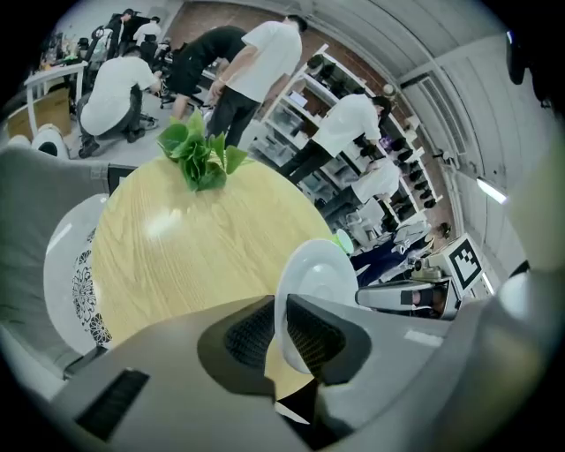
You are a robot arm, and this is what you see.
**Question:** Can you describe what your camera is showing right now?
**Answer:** My gripper is over a round wood-topped table with a white plate and some green leaves on it, while several people in white or dark shirts stand and crouch in a busy workshop-like room with shelves behind.

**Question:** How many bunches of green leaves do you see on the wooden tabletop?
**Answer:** There is one bunch of green leaves.

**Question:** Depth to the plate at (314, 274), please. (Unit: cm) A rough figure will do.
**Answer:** 14 cm

